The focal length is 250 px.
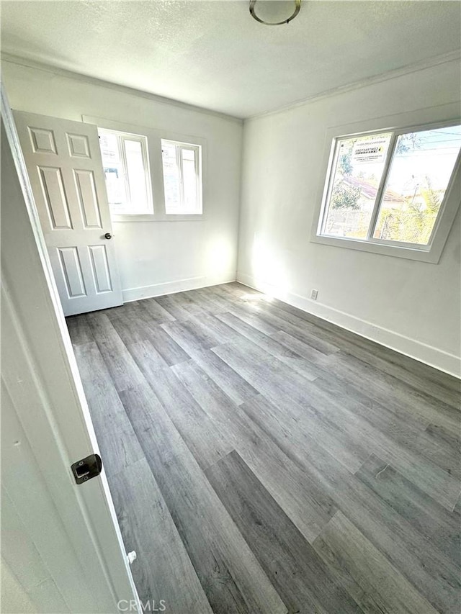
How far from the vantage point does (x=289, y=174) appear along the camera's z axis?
10.6 feet

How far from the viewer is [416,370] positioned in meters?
2.30

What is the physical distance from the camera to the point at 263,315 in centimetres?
324

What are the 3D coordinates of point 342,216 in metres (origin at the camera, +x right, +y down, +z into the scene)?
(1.31, -1.06, 2.87)

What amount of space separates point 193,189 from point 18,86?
200cm

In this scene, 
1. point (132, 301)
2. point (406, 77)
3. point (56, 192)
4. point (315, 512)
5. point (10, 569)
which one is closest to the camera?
point (10, 569)

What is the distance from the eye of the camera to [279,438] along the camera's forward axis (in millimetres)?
1596

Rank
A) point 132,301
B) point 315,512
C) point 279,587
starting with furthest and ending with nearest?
1. point 132,301
2. point 315,512
3. point 279,587

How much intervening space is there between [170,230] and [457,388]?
143 inches

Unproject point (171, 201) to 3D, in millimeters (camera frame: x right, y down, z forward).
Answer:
(-840, -1504, 3516)

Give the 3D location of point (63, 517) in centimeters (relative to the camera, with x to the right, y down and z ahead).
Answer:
(-31, 38, 45)

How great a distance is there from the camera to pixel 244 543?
3.62 feet

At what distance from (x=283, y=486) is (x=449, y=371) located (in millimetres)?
2003

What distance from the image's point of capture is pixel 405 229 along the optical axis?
2.40m

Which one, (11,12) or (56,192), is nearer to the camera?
(11,12)

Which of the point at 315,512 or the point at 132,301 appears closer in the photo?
the point at 315,512

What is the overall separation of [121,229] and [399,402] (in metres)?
3.47

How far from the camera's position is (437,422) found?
176 centimetres

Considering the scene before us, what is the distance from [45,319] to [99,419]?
1.66 meters

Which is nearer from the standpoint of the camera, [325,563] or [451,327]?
[325,563]

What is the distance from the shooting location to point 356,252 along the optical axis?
273cm

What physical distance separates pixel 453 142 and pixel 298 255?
1.75 meters

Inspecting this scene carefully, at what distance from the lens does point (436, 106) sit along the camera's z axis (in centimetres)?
202
